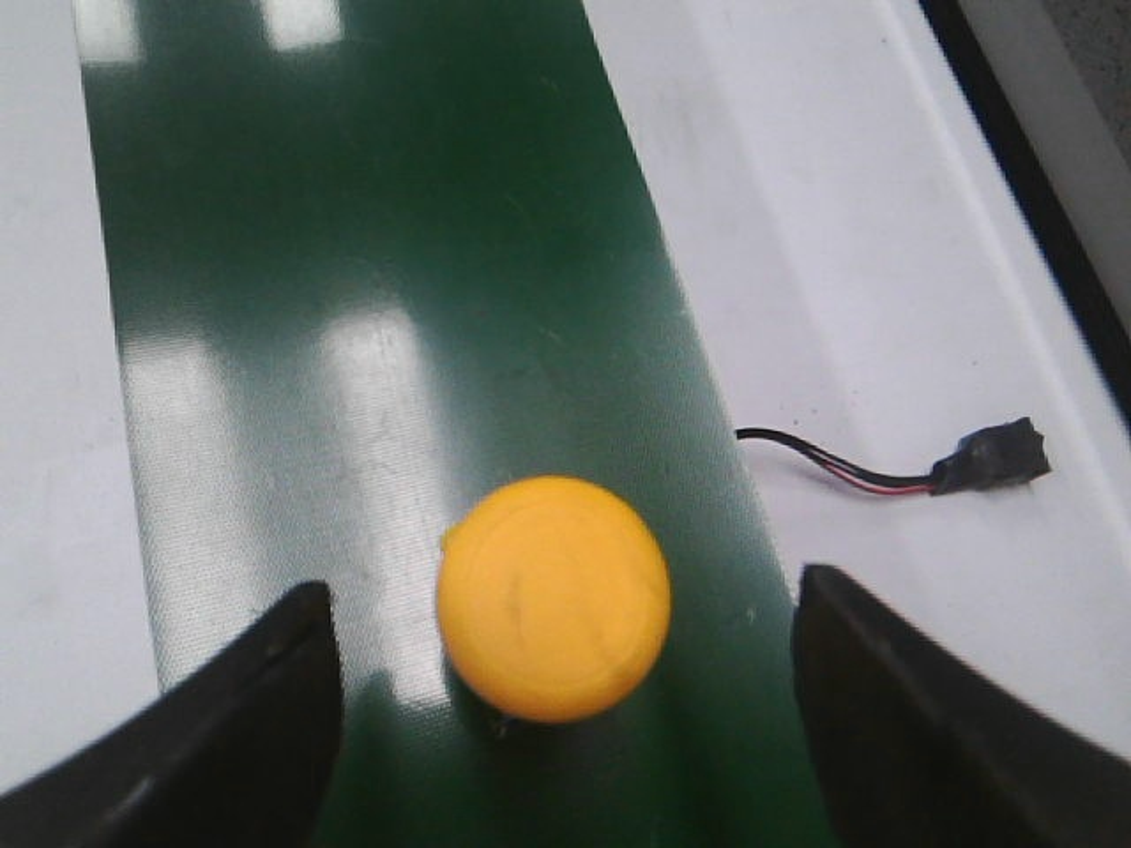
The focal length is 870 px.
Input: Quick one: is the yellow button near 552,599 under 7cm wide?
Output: yes
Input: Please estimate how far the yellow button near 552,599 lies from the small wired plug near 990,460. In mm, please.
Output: 222
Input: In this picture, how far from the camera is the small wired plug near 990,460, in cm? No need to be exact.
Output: 30
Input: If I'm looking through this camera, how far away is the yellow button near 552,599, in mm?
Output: 141
